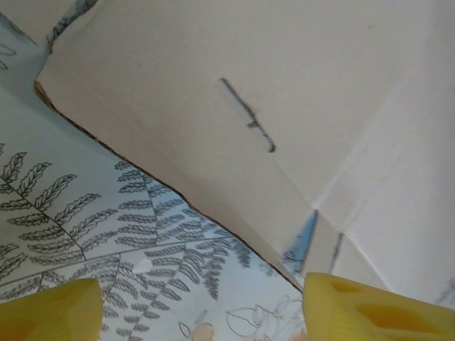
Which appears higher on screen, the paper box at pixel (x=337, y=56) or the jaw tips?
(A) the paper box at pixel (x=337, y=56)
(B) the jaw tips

(A) the paper box at pixel (x=337, y=56)

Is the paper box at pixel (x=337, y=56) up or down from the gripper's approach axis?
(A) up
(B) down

(A) up

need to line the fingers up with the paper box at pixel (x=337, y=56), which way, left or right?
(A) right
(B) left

(A) right

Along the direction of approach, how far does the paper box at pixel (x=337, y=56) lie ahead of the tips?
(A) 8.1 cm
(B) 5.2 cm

(A) 8.1 cm

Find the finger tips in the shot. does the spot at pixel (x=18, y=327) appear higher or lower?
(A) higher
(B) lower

(B) lower

